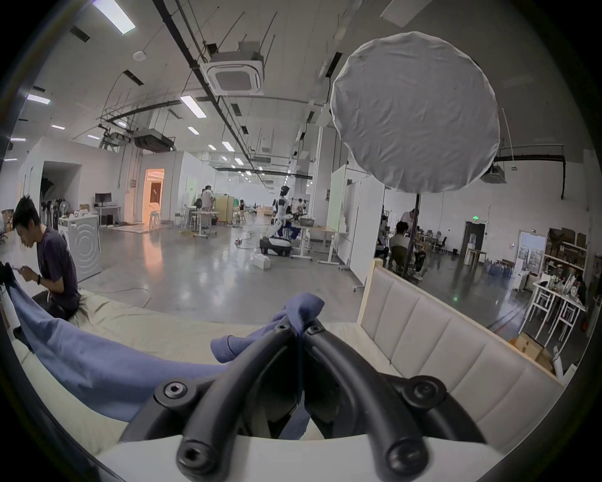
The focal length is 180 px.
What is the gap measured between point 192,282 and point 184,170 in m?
5.554

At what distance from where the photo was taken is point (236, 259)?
331.5 centimetres

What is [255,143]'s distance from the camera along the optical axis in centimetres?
654.5

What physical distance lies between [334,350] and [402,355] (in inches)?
29.16

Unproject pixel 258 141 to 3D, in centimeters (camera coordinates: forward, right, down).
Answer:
(646.4, -177.6, -411.0)

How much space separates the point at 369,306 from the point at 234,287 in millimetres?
1871

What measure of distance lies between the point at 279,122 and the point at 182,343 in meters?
7.113

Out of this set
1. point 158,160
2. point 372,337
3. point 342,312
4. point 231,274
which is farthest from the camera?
point 158,160

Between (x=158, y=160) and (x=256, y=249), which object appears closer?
(x=256, y=249)

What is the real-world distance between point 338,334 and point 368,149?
0.965 meters

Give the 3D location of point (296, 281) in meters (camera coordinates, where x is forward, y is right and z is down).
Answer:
(2.657, -0.079, 0.616)

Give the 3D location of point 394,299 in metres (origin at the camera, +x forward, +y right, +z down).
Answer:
(0.664, 0.396, 0.248)

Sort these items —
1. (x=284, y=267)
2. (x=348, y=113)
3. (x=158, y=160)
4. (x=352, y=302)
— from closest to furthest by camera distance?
1. (x=348, y=113)
2. (x=352, y=302)
3. (x=284, y=267)
4. (x=158, y=160)

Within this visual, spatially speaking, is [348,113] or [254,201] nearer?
[348,113]

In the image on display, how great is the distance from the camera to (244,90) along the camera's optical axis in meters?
2.421

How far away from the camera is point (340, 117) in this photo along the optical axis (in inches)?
29.31

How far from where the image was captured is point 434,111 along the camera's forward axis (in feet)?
1.551

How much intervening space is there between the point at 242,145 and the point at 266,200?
2.497 m

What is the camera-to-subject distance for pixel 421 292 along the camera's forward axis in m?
0.553

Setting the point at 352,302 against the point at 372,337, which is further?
the point at 352,302

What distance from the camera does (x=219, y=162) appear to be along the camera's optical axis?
20.707 ft

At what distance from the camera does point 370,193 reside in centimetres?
267.0

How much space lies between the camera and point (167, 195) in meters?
5.362
